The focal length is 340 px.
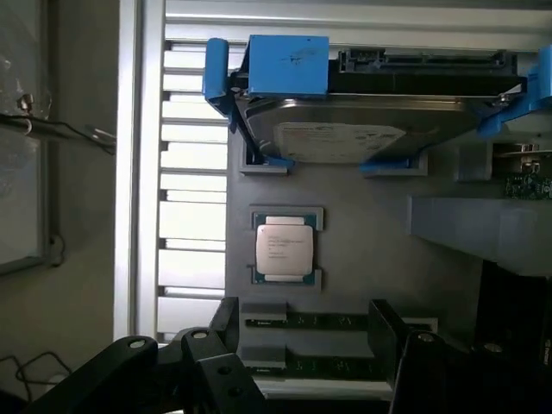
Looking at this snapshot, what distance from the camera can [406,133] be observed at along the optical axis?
0.155m

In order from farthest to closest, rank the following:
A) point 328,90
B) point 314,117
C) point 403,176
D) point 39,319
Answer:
point 39,319 → point 403,176 → point 314,117 → point 328,90

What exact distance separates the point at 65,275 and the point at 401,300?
47.02 inches

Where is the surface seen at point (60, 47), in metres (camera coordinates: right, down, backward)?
(-0.683, -0.523, -1.068)

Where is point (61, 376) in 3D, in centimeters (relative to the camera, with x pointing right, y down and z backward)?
(-74.0, 57.3, -116.2)

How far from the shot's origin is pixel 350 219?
26.5 centimetres

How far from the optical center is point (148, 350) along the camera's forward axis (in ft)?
0.300

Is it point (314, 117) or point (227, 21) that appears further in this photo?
point (227, 21)

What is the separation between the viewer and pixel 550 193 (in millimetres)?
199

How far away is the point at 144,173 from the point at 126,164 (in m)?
0.016

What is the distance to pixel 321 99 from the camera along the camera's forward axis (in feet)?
0.389

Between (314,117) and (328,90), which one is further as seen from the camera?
(314,117)

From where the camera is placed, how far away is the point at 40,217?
40.41 inches

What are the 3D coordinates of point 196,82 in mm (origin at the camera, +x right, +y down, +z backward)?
(-64, -104, -273)

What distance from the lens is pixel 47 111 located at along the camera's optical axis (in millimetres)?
990

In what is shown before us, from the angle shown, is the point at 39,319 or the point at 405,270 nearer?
the point at 405,270

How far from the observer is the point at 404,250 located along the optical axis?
0.264m

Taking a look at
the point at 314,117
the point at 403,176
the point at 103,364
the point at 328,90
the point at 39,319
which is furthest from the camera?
the point at 39,319

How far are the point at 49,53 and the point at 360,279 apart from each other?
125.2 cm

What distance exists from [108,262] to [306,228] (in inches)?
41.42

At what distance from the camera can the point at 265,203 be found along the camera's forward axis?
0.267 m

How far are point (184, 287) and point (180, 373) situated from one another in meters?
0.194

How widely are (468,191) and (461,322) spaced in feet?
0.332
